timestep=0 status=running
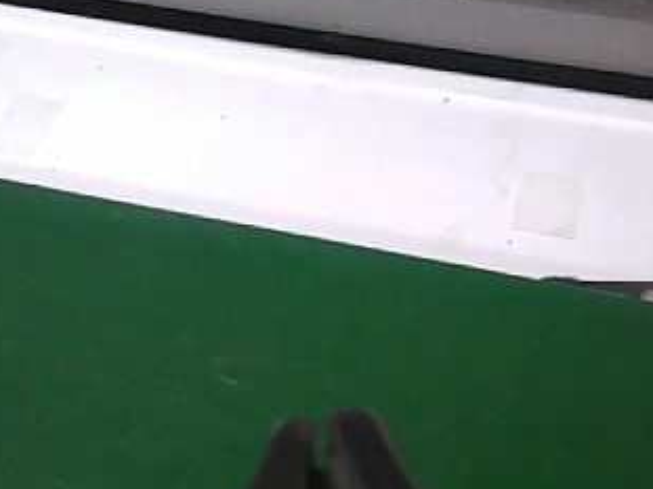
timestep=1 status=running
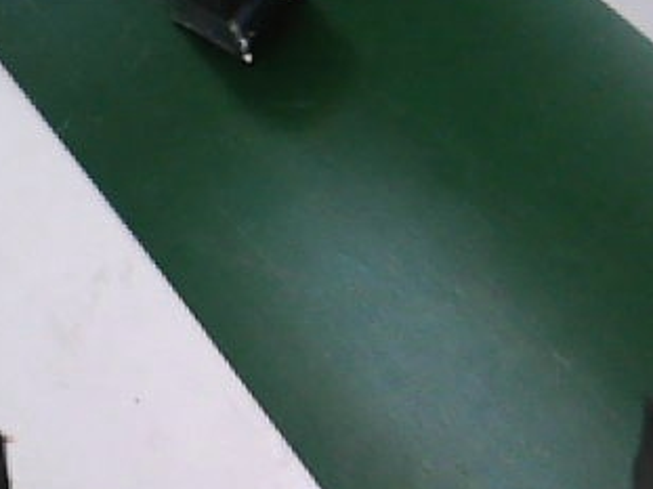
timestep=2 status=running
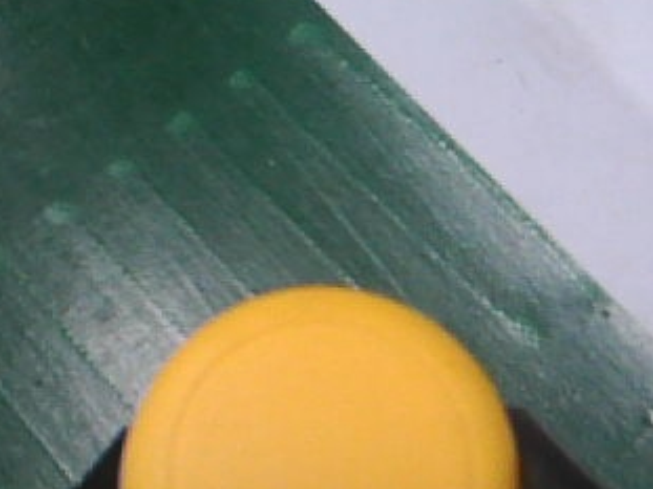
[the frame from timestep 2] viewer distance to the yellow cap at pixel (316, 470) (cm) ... 9.4
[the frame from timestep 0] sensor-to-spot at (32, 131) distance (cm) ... 54.7
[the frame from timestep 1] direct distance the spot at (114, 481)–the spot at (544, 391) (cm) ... 15.5
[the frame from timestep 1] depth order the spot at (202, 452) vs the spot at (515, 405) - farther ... spot at (202, 452)
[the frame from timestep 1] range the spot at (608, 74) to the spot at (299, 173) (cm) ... 9.0
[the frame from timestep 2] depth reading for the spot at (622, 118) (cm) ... 27.6
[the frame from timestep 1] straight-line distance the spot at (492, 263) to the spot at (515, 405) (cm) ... 3.8
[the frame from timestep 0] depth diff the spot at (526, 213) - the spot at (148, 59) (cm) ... -9.4
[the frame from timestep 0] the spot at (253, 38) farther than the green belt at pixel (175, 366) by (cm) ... 24.3
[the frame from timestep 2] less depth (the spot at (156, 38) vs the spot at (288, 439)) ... spot at (288, 439)
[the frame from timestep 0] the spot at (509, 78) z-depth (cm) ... 56.5
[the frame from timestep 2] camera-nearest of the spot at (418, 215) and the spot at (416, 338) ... spot at (416, 338)
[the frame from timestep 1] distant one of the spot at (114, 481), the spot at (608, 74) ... spot at (114, 481)
